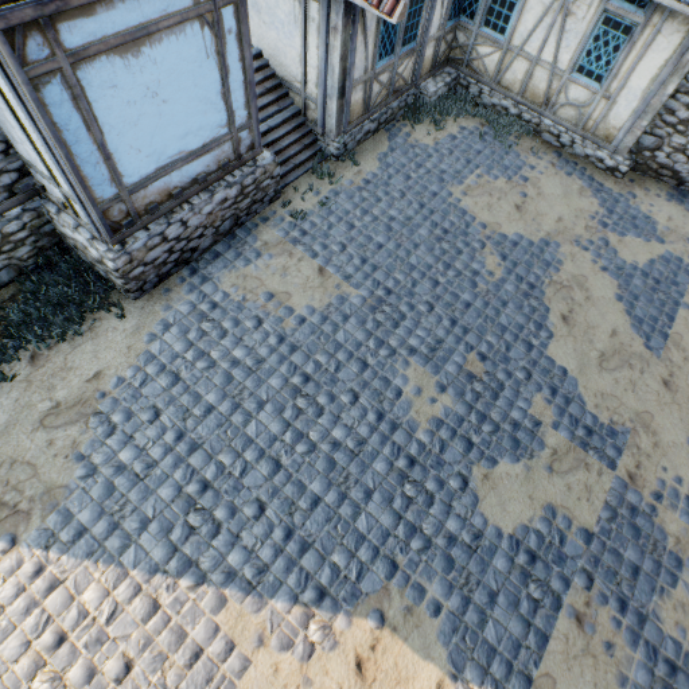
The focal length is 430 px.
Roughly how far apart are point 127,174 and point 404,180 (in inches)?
213

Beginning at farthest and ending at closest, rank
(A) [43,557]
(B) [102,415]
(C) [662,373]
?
(C) [662,373] > (B) [102,415] > (A) [43,557]

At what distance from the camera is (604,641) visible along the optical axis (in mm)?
5422

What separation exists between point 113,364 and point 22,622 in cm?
312

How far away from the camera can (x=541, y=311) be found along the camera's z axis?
7711 millimetres

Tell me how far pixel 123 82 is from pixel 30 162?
2.09 metres

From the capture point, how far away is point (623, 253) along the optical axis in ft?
28.1

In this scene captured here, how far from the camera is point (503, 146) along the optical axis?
9.92 meters

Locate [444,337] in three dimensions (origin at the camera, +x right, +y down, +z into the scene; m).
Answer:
(1.75, -0.14, 7.30)

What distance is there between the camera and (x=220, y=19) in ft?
17.8

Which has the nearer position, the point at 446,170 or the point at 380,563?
the point at 380,563

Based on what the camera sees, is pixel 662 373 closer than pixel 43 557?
No

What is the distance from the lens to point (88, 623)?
524 centimetres

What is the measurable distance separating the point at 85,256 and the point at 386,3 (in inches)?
234

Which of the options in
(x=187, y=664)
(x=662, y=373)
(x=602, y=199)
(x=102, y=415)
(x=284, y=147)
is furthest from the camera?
(x=602, y=199)

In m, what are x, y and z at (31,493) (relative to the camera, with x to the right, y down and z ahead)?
(-3.86, 1.82, 5.81)

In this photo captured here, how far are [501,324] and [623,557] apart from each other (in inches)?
151

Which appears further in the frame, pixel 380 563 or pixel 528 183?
pixel 528 183

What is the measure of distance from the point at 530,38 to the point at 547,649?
1141 cm

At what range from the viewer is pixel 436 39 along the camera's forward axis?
31.1 feet

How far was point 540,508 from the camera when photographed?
6.11 m

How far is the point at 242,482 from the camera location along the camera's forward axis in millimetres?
6020

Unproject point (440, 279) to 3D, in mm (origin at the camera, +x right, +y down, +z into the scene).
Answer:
(1821, -1237, 7872)
